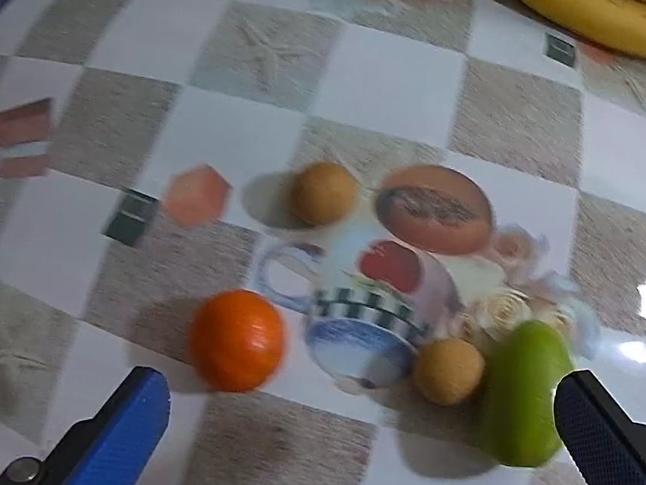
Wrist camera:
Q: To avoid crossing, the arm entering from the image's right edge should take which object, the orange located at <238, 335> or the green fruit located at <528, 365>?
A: The green fruit
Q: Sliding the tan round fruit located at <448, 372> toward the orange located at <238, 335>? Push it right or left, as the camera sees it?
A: Left
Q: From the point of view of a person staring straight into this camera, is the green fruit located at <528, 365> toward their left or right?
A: Left
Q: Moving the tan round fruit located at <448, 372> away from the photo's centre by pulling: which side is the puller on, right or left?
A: Right
